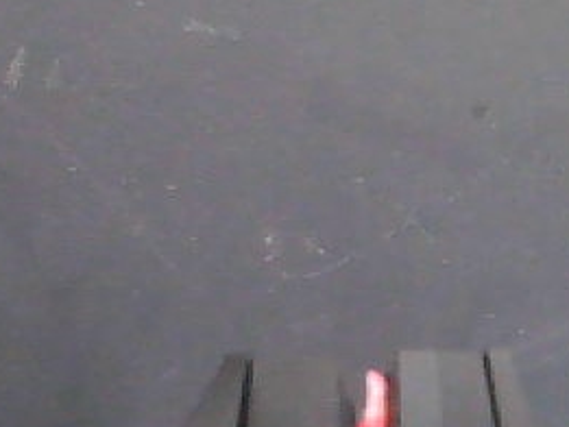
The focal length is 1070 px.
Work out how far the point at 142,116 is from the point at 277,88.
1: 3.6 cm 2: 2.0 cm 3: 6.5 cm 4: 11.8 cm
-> 1
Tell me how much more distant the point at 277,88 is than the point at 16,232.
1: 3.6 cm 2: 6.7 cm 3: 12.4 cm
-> 1
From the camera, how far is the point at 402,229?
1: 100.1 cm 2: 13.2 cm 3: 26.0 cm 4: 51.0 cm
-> 3
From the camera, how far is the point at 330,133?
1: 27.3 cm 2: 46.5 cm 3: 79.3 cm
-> 1
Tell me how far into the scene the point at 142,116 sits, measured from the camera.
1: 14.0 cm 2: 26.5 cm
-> 2
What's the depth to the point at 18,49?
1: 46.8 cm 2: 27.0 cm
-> 2
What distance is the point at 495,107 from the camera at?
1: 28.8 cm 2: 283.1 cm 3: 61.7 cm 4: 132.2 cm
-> 1
